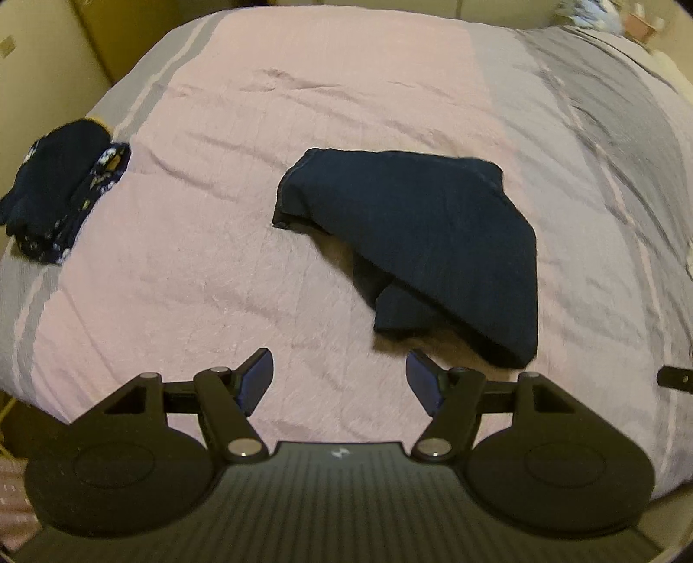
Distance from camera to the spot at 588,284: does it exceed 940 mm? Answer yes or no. no
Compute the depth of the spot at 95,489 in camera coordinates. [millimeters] 42 mm
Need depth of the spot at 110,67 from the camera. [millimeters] 1132 mm
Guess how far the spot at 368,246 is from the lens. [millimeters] 349 mm
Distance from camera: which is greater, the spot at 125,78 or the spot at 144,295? the spot at 125,78
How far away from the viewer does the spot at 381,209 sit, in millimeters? 353 mm
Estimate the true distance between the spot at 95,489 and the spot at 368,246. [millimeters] 329 mm
